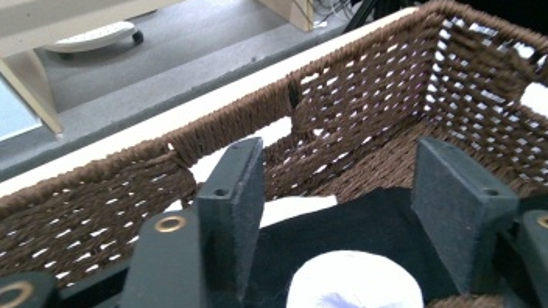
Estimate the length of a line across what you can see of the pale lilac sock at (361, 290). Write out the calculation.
Real size ~ 7.8 cm
Opposite edges: (288, 290), (421, 290)
Size in the image = 421 - 288 = 133 px
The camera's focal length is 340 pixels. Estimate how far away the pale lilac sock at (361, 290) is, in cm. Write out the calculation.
Distance from the camera = focal length * real size / size in the image = 340 * 7.8 / 133 = 19.9 cm
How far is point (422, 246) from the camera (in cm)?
23.1
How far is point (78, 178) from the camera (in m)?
0.172
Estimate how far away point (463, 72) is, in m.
0.278
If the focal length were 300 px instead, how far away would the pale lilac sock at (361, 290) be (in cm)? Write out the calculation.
Distance from the camera = focal length * real size / size in the image = 300 * 7.8 / 133 = 17.6 cm
